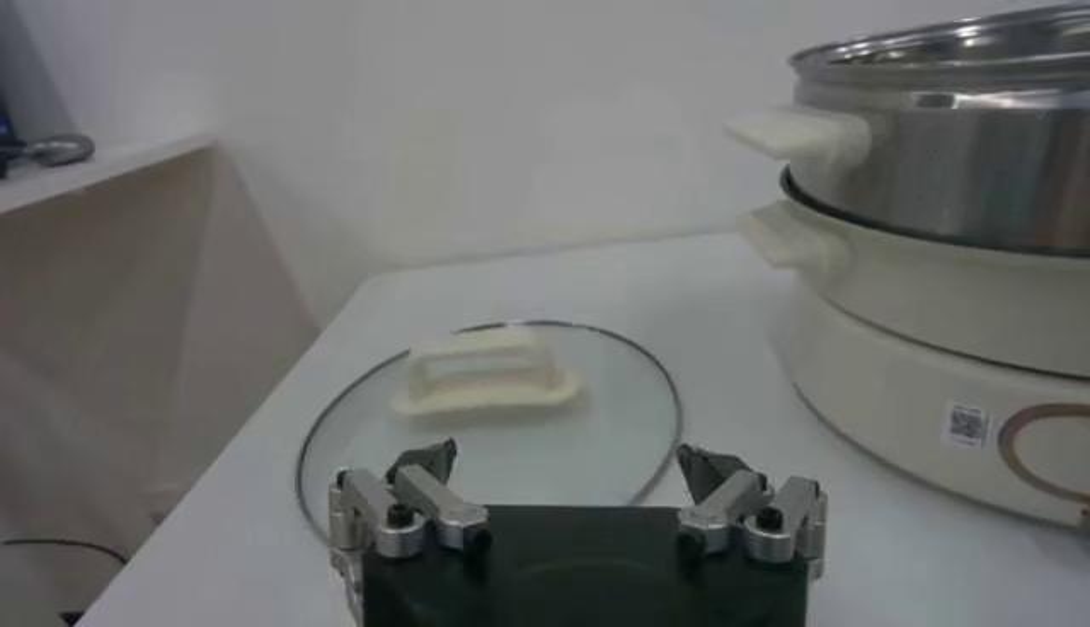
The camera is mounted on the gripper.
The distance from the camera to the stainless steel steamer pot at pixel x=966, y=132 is 22.3cm.
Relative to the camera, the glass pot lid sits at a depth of 42.1cm.
